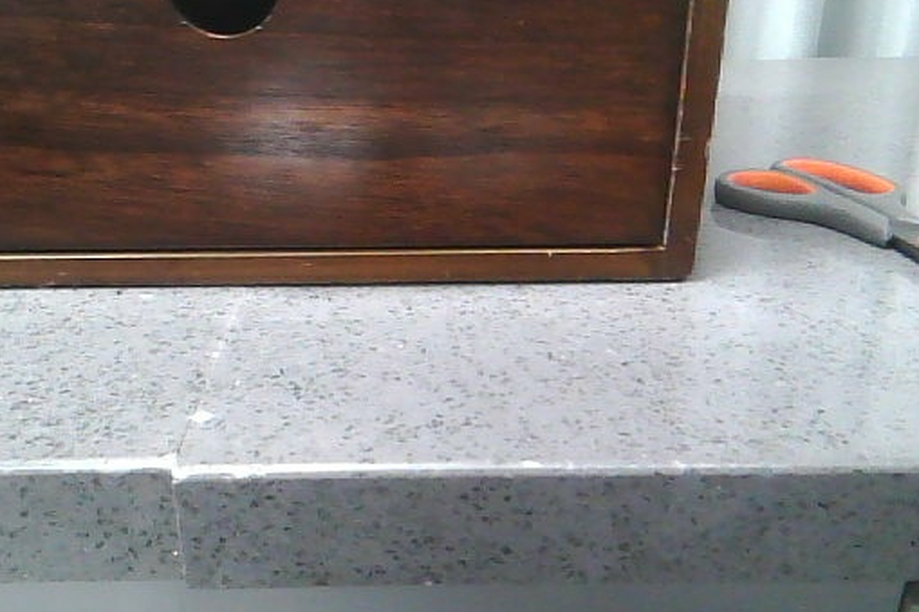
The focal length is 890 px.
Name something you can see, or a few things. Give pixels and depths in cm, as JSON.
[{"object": "grey orange handled scissors", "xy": [784, 188], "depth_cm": 43.7}, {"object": "dark wooden drawer cabinet", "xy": [520, 82], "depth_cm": 31.8}]
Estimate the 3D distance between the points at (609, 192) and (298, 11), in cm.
13.1
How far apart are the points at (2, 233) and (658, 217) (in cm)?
25.1
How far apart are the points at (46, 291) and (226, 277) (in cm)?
7.1
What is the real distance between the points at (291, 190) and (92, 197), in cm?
7.5
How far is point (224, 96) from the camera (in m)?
0.321
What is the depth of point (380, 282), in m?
0.347
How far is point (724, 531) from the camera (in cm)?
24.4
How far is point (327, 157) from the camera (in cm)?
33.0
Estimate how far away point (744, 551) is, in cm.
24.7
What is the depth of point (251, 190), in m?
0.334
